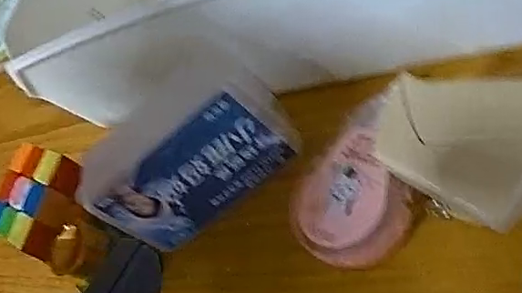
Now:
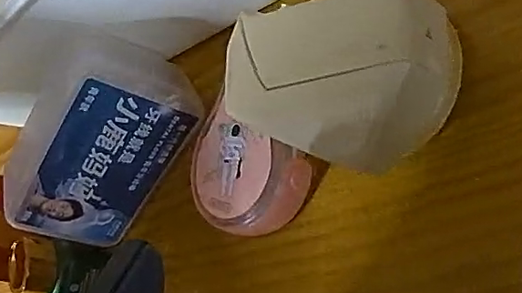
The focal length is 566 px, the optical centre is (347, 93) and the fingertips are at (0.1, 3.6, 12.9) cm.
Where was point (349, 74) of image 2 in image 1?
[497, 146]
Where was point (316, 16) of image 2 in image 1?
[477, 94]
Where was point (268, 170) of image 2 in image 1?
[381, 213]
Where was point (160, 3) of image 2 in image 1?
[299, 45]
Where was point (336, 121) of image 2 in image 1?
[471, 183]
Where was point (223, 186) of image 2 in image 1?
[328, 218]
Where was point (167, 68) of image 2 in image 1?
[274, 102]
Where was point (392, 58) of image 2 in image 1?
out of view
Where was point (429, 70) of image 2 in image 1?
out of view
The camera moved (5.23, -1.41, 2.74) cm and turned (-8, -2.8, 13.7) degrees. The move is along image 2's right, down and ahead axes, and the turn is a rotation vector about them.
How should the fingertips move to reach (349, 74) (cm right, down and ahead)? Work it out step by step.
Same point in image 1: (497, 146)
Lens distortion: small
Without the rotation = (497, 146) rotated by (8, 2.8, -13.7) degrees = (526, 27)
Disparity in x = 526 − 349 = 177 px
Pixels from centre = 526 − 347 = 179 px
Depth = (focal length × move right − pixels from centre × move ahead) / disparity = (566 × 5.23 − 179 × 2.74) / 177 = (2960.18 − 490.46) / 177 = 2469.72 / 177 = 14.0 cm
Right of the camera = (x − centre x) × depth / focal length = (349 − 347) × 14.0 / 566 = 0.0 cm
Down from the camera = (y − centre y) × depth / focal length = (74 − 93) × 14.0 / 566 = -0.5 cm
Offset = (right, down, depth) − fingertips = (0.0, -0.5, 14.0) − (0.1, 3.6, 12.9) = (-0.1, -4.1, 1.1) cm
Between the fingers? no
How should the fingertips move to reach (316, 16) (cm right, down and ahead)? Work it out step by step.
Same point in image 1: (477, 94)
Lens distortion: small
Without the rotation = (477, 94) rotated by (8, 2.8, -13.7) degrees = (495, -20)
Disparity in x = 495 − 316 = 179 px
Pixels from centre = 495 − 347 = 148 px
Depth = (focal length × move right − pixels from centre × move ahead) / disparity = (566 × 5.23 − 148 × 2.74) / 179 = (2960.18 − 405.52) / 179 = 2554.66 / 179 = 14.3 cm
Right of the camera = (x − centre x) × depth / focal length = (316 − 347) × 14.3 / 566 = -0.8 cm
Down from the camera = (y − centre y) × depth / focal length = (16 − 93) × 14.3 / 566 = -1.9 cm
Offset = (right, down, depth) − fingertips = (-0.8, -1.9, 14.3) − (0.1, 3.6, 12.9) = (-0.9, -5.5, 1.4) cm
Between the fingers? no
